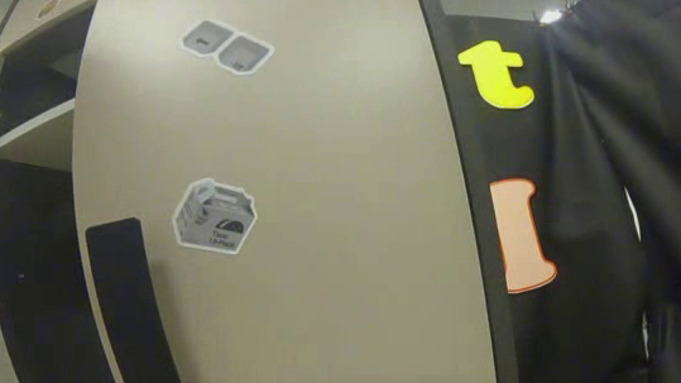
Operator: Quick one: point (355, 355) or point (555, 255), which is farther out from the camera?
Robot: point (555, 255)
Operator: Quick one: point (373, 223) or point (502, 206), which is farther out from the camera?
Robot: point (502, 206)
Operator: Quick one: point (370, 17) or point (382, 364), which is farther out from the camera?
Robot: point (370, 17)
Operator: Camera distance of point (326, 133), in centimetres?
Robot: 24.1
